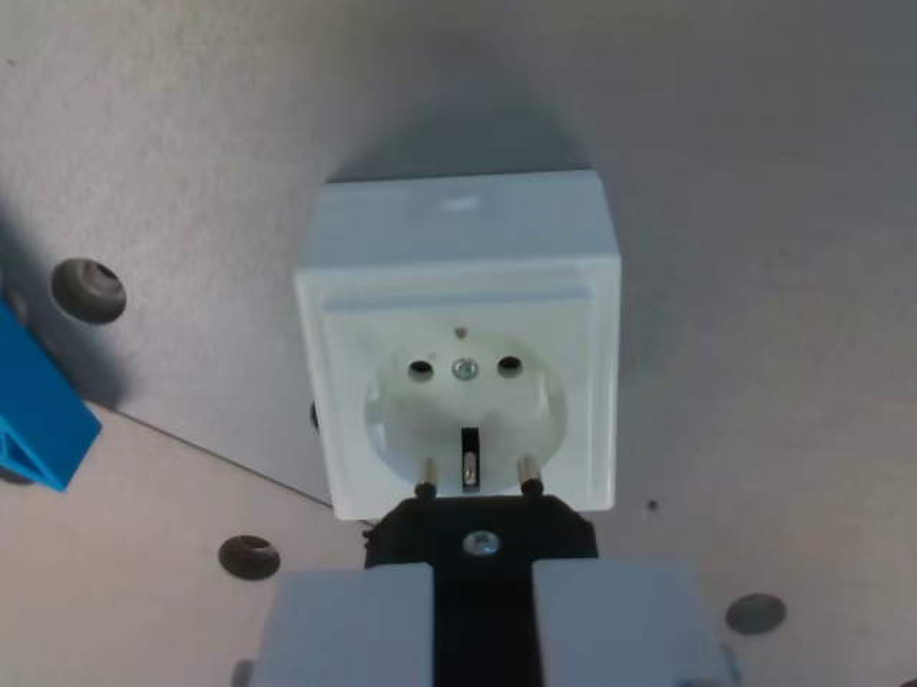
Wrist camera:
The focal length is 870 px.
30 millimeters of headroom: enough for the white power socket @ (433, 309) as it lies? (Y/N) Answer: N
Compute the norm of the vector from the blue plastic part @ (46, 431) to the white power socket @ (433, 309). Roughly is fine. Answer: 109 millimeters
